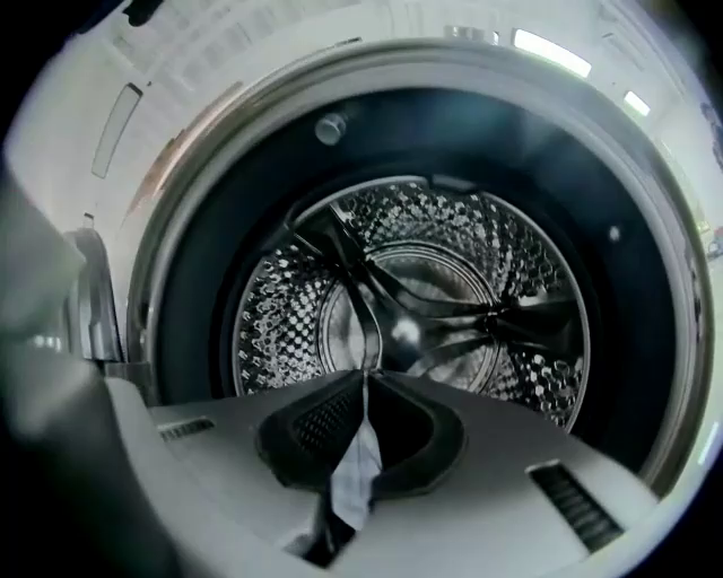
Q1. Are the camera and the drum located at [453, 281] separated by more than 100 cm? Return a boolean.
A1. false

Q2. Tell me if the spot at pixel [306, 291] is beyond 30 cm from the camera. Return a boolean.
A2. true

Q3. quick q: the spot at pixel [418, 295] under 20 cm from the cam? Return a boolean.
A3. false

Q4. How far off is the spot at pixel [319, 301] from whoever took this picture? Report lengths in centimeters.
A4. about 49.8 cm

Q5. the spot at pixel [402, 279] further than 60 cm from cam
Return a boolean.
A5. false

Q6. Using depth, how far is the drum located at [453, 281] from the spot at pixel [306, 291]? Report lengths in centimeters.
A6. about 39.9 cm

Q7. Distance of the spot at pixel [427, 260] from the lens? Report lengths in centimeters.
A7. about 47.0 cm

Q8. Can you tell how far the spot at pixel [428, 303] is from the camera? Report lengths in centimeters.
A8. about 45.0 cm

